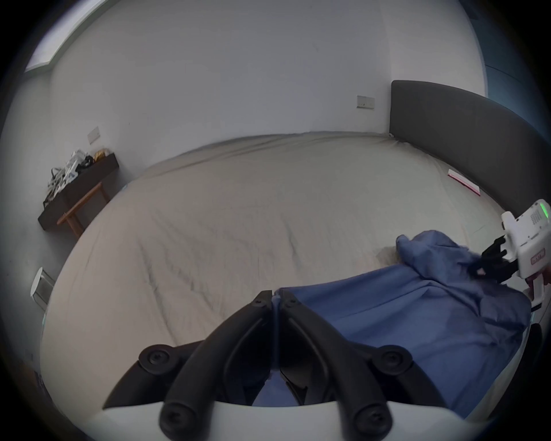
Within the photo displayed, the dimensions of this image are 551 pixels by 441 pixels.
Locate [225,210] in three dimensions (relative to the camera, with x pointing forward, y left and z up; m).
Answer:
(0.372, 0.117, 0.025)

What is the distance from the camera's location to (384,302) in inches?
6.13

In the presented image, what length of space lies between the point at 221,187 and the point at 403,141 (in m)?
1.319

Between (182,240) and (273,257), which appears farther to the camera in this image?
(182,240)

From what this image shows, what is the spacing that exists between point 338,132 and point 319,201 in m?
0.921

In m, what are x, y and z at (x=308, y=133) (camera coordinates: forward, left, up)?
(0.970, -0.216, 0.579)

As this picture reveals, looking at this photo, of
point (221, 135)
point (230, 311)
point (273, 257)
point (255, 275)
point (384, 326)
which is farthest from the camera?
point (221, 135)

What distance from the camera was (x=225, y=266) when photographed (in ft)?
0.814

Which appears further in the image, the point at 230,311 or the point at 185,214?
the point at 185,214

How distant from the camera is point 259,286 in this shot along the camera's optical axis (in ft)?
0.713

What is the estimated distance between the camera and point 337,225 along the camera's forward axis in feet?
0.973

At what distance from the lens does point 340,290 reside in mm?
174

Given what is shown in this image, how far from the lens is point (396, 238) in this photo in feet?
0.749

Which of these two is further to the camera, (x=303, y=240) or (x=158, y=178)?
(x=158, y=178)

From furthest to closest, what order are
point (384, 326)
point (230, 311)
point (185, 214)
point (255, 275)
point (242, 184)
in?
point (242, 184) → point (185, 214) → point (255, 275) → point (230, 311) → point (384, 326)

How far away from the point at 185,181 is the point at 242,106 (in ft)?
2.185

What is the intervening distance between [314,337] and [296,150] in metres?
0.728

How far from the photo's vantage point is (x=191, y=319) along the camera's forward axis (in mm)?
179

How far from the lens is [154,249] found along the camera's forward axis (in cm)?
29.0

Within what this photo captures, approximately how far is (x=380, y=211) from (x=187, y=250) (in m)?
0.413

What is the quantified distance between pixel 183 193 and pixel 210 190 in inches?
4.11

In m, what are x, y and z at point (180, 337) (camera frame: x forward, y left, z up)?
(0.157, 0.127, -0.155)

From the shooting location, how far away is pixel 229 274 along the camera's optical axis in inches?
9.30
